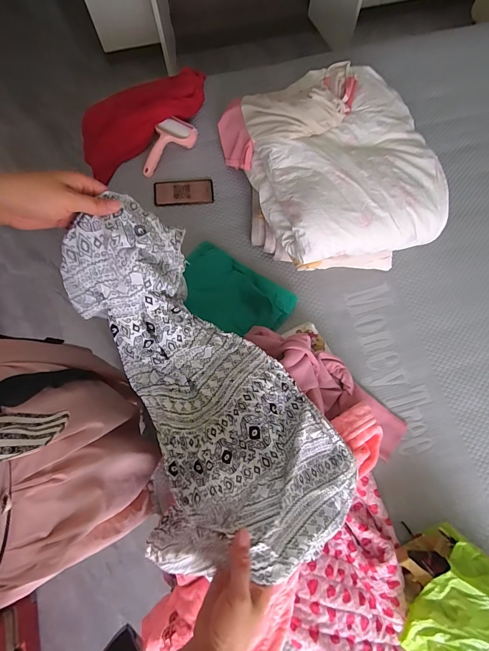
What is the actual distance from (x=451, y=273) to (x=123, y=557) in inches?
53.50

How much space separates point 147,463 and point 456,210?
97.6 cm

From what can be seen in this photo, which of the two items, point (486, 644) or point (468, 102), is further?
point (468, 102)

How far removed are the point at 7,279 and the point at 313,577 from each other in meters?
1.478

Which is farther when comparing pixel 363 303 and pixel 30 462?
pixel 363 303

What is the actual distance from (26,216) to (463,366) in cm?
88.7

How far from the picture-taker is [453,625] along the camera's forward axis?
561mm

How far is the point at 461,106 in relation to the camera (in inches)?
39.29

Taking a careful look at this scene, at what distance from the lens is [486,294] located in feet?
2.745

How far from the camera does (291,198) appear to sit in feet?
2.332

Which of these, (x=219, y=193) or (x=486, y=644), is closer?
(x=486, y=644)

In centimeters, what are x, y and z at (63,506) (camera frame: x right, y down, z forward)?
(-20.3, 20.3, 38.0)

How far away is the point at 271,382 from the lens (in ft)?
1.810

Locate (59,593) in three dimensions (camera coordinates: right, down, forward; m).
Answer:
(-0.626, 0.906, 1.142)

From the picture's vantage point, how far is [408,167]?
75.7 centimetres

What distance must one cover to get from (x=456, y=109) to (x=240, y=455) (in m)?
1.155

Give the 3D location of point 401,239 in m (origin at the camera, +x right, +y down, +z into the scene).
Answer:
(0.349, -0.192, 0.754)

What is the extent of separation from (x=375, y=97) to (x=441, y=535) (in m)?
0.957

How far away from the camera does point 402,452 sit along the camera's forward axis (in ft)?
2.442

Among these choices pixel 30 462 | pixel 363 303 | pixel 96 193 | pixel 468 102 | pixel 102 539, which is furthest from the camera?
pixel 468 102

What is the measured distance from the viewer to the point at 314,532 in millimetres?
462

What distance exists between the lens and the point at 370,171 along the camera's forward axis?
2.387 ft

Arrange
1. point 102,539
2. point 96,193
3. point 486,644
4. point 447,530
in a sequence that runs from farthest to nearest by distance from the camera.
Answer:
point 447,530
point 486,644
point 102,539
point 96,193
